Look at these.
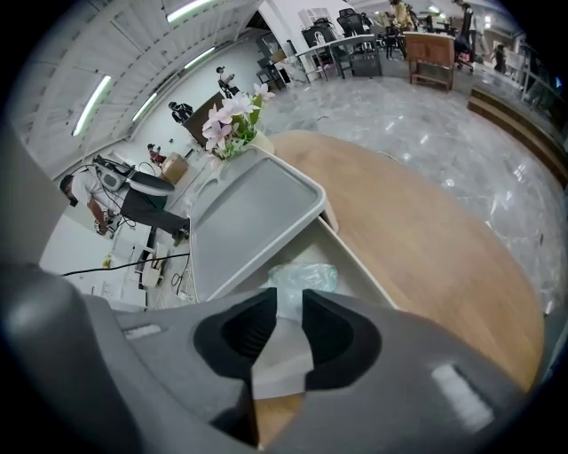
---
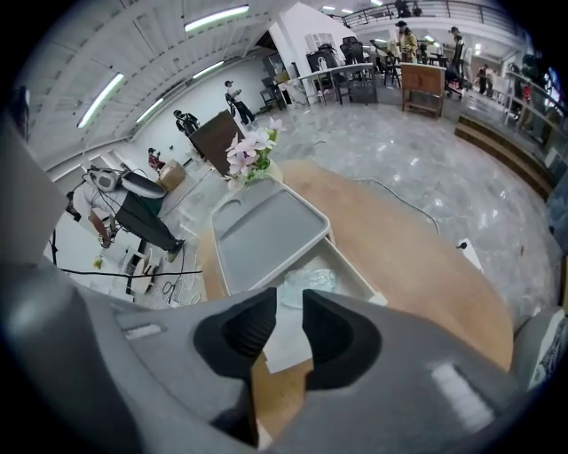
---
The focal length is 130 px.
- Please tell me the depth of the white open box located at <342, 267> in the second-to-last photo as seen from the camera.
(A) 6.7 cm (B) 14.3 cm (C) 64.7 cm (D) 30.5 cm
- B
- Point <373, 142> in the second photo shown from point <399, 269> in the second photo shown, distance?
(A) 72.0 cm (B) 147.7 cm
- B
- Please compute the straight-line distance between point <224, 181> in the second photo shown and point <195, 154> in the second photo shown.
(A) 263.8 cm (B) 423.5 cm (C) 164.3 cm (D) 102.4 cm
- B
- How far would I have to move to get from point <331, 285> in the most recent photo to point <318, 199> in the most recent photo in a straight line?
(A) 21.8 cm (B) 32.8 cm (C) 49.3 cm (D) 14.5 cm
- A
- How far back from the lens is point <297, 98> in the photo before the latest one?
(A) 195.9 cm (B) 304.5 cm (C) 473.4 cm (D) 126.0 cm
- A
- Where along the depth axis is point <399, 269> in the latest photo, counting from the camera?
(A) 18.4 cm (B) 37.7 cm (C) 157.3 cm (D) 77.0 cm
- A
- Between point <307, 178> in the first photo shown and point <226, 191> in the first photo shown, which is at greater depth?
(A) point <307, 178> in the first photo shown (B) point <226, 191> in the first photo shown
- B
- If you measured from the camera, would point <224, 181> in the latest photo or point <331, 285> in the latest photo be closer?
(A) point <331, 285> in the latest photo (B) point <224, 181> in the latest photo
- A
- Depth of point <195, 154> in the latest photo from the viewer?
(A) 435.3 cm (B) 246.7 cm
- A
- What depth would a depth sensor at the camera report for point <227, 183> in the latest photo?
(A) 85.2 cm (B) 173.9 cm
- B
